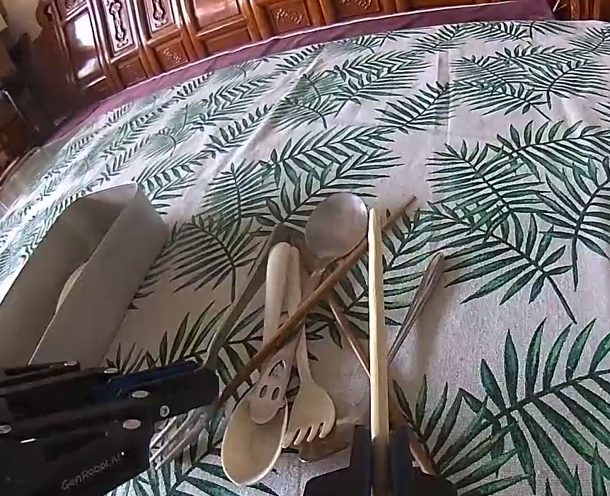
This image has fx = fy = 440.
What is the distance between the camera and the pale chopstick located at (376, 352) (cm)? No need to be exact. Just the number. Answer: 15
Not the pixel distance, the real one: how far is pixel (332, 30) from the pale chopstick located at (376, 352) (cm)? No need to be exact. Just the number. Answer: 116
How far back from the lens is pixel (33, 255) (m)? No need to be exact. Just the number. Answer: 0.36
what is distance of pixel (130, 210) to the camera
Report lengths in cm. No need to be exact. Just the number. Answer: 33
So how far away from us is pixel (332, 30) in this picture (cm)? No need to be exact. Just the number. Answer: 111
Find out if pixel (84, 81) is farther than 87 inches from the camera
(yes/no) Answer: No.
